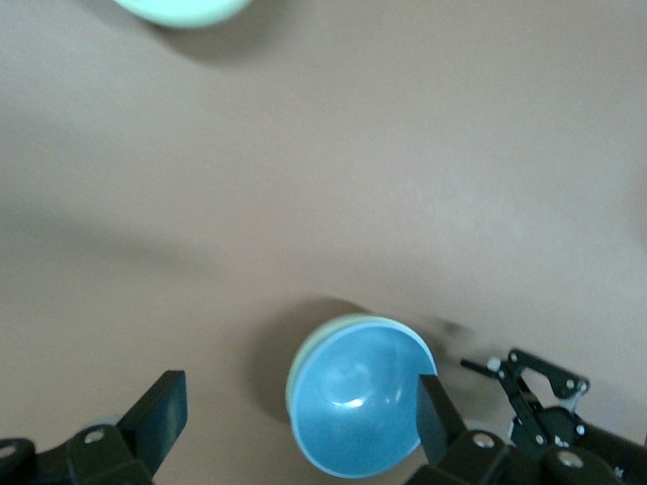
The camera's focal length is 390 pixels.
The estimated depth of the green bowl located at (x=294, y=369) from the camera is 328 millimeters.
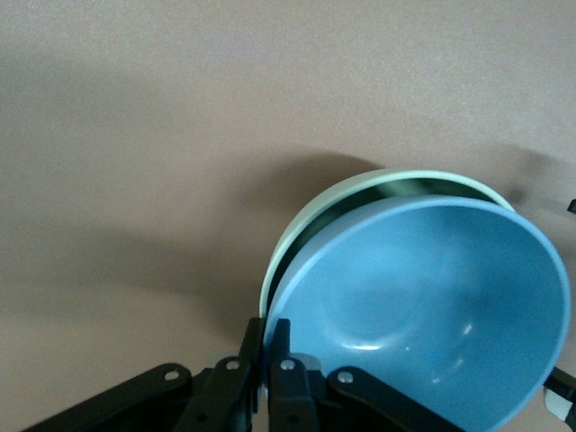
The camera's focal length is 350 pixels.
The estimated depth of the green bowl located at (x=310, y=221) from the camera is 158 millimeters.
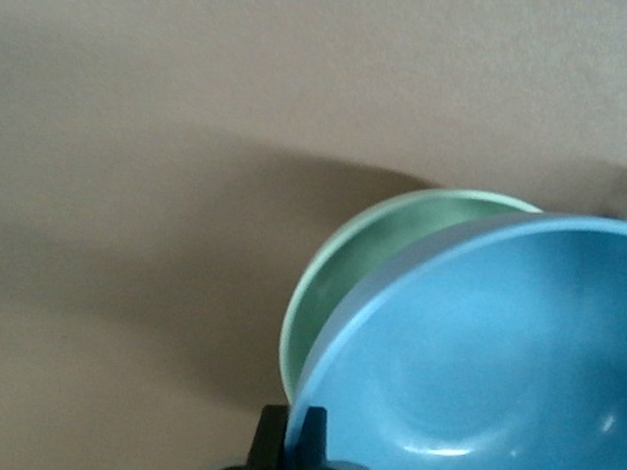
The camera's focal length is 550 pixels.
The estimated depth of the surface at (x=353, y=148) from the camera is 245 millimeters.
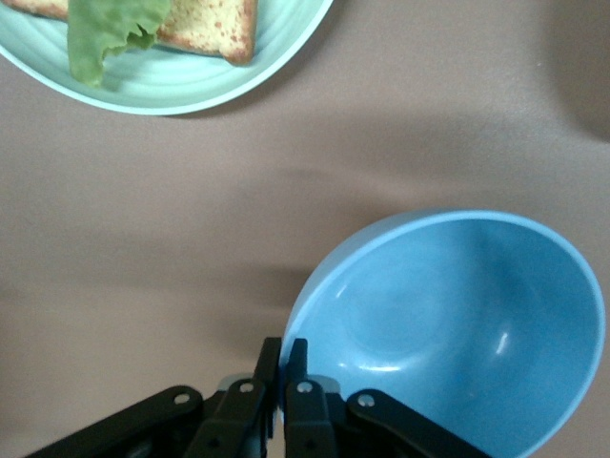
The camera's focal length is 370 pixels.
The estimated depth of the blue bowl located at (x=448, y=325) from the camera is 193 millimeters.
